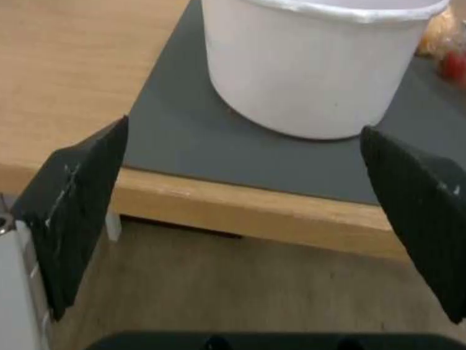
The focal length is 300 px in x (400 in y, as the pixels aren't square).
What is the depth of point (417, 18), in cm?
21.1
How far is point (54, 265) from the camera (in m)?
0.078
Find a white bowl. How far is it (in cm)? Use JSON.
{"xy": [313, 28], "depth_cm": 20.9}
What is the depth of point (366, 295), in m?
1.055
